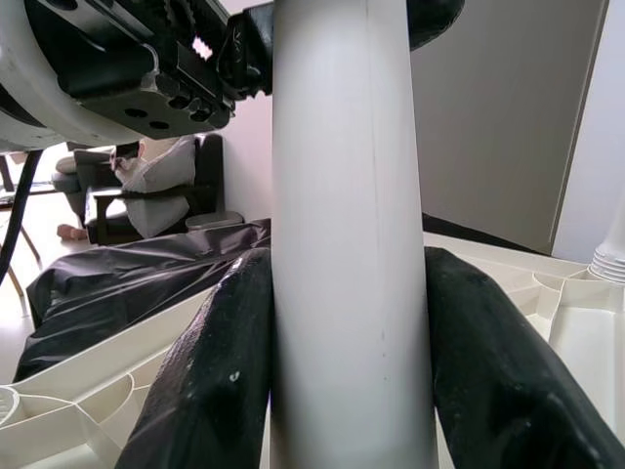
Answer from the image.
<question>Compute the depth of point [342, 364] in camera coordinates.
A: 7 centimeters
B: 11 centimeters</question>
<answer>A</answer>
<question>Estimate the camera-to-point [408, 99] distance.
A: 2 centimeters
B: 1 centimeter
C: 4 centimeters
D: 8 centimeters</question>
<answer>D</answer>
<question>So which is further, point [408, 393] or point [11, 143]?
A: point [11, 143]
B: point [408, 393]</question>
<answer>A</answer>
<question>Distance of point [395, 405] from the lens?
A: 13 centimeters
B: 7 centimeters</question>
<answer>B</answer>
